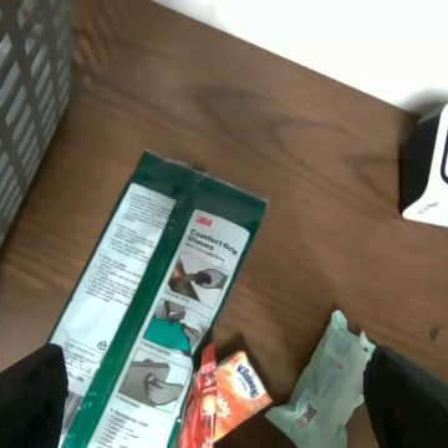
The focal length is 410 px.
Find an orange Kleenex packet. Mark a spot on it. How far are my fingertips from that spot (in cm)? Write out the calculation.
Where the fingertips would meet: pixel (209, 367), depth ≈ 9.5 cm
Orange Kleenex packet: pixel (242, 398), depth ≈ 35.5 cm
Ahead = object depth − fingertip depth = 35.5 − 9.5 = 26.0 cm
Right of the fingertips ≈ 2.6 cm
Down from the fingertips ≈ 12.0 cm
Straight-line distance = √(ahead² + right² + down²) = √(26.0² + 2.6² + 12.0²) = 28.8 cm
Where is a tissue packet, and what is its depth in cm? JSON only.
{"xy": [311, 418], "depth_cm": 36.1}
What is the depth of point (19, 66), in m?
0.225
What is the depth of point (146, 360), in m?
0.347
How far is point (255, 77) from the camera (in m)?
0.486
